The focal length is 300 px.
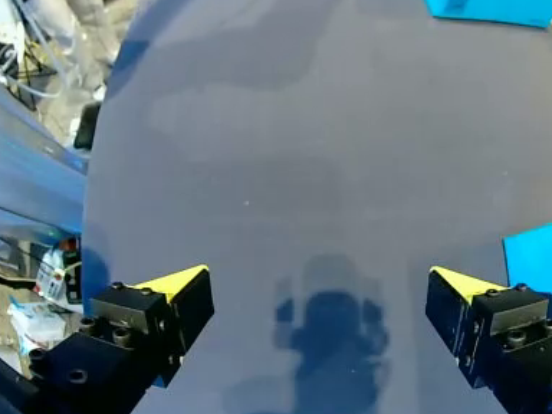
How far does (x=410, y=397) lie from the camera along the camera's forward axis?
0.311 meters

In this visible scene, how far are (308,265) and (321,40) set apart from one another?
35.3cm

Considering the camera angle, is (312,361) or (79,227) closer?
(312,361)

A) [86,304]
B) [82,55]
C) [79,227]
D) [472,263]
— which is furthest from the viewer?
[82,55]

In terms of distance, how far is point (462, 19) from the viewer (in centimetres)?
40.6

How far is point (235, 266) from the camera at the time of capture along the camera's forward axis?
15.30 inches

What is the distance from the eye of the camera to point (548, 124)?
33.9cm

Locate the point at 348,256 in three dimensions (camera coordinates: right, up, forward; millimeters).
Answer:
(88, -63, 366)

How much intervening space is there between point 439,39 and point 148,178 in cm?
53.5

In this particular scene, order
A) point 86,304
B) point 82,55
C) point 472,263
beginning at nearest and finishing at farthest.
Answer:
point 472,263 < point 86,304 < point 82,55

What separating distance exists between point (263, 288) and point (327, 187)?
15.3cm

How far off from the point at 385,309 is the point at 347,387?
0.115m

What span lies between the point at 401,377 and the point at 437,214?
221 mm

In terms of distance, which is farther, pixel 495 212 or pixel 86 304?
pixel 86 304

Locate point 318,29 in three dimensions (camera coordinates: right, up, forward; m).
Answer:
(0.065, 0.300, 0.448)

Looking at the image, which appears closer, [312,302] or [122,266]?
[312,302]

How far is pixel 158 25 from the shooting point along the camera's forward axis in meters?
0.522

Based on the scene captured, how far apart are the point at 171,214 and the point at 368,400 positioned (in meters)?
0.365

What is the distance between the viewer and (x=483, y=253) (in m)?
0.331

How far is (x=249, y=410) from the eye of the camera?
344mm

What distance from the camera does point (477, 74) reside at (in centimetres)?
38.0

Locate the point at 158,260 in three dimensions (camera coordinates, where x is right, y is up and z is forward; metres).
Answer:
(-0.169, -0.080, 0.409)

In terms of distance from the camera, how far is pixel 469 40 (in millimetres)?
395
